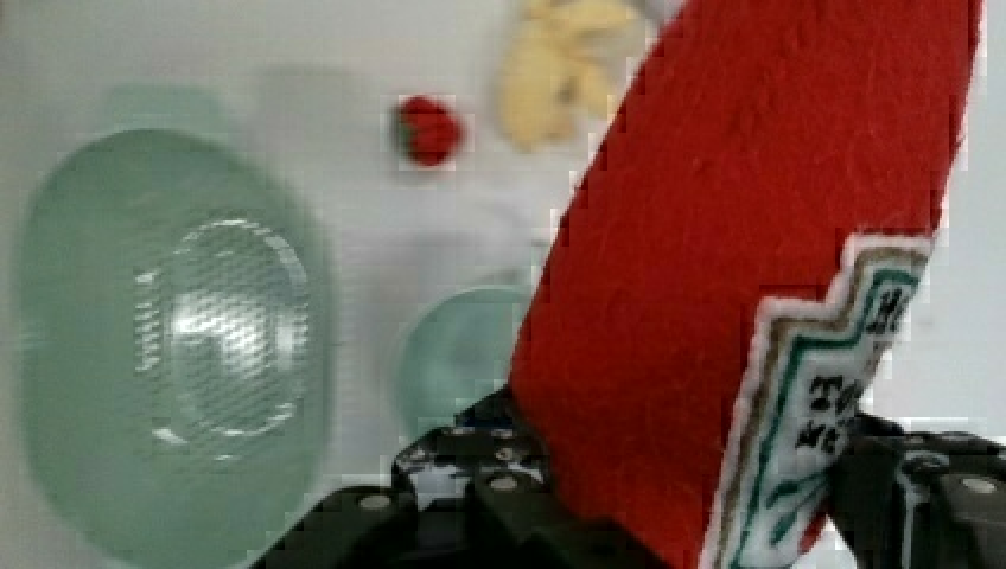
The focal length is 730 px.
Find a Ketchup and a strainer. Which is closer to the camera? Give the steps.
Ketchup: at (760, 238), depth ≈ 11.7 cm
Strainer: at (167, 344), depth ≈ 45.8 cm
Compare the depths: 11.7 < 45.8
Closer: Ketchup
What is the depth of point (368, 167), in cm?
46.3
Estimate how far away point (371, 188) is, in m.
0.463
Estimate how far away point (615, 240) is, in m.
0.129
